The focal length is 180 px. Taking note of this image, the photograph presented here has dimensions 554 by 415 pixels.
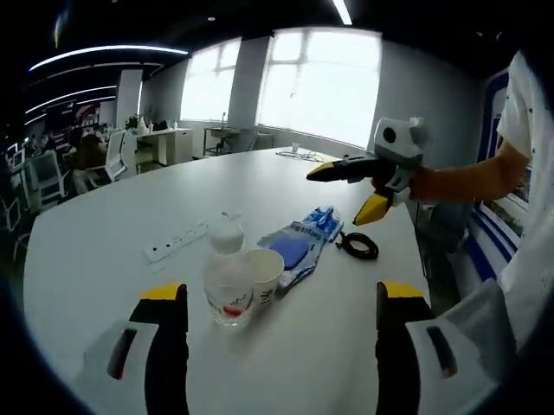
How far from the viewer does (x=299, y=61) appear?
209.0 cm

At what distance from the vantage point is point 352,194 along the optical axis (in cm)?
84.3

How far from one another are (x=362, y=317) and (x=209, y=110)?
3.994 meters

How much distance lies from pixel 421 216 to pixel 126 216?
2.318 m

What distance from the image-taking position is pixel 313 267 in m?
0.365

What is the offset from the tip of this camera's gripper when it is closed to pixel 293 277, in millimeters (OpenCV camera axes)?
(25, 84, 200)

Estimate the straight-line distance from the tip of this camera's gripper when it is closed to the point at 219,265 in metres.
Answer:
0.066

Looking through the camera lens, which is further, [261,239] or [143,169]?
[143,169]

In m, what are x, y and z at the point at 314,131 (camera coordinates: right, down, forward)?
(0.463, -1.055, 2.419)

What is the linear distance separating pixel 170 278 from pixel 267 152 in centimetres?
131.5

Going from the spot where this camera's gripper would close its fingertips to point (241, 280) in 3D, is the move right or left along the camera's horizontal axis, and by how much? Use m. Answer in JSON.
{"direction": "left", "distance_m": 0.038}

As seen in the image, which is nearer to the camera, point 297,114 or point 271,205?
point 271,205

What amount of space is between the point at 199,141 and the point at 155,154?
1177 mm

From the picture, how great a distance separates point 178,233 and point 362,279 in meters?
0.444

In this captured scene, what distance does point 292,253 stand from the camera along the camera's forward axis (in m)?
0.387

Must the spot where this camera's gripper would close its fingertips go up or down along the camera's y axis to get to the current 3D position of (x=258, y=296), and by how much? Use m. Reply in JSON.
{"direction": "down", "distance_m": 0.079}

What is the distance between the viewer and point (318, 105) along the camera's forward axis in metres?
2.237

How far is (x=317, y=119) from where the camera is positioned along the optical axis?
7.656 ft

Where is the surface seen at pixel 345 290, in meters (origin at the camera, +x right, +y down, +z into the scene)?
(0.128, 0.170, 0.322)

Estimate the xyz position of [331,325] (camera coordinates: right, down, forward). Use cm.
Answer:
(8.3, 19.9, 24.6)

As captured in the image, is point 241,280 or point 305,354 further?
point 305,354

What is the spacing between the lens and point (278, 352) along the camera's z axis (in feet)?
0.644

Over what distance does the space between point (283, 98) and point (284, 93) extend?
8.7 cm

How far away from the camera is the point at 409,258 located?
432 millimetres

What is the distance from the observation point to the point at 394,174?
233 millimetres

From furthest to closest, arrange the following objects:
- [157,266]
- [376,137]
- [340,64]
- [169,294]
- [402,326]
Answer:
[340,64]
[157,266]
[376,137]
[169,294]
[402,326]

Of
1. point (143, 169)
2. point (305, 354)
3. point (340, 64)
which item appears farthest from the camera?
point (143, 169)
